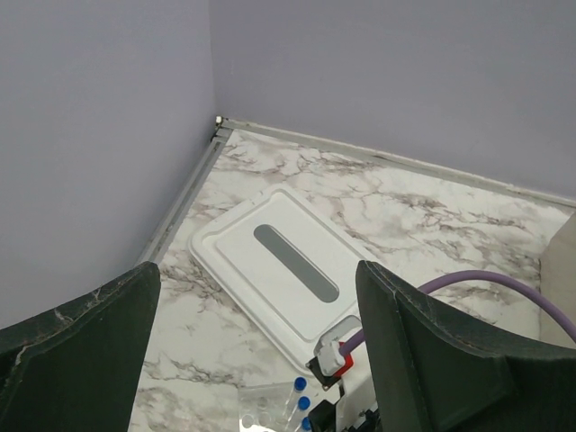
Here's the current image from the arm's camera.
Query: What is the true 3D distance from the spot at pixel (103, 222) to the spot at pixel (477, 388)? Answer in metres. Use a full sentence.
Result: A straight line from the spot at pixel (103, 222) to the spot at pixel (477, 388) would be 0.524 metres long.
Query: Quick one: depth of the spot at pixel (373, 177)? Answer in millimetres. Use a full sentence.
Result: Along the camera's viewing axis, the spot at pixel (373, 177) is 749 millimetres out.
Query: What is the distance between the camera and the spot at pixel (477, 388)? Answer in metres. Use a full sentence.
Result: From the lens, the spot at pixel (477, 388) is about 0.064 metres away.
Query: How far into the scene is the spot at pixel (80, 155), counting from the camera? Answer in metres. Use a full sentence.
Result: Relative to the camera, the spot at pixel (80, 155) sits at a depth of 0.432 metres.
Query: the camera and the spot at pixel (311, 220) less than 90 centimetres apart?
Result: Yes
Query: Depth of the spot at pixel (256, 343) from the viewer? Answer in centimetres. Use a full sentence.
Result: The depth of the spot at pixel (256, 343) is 52.7 centimetres.
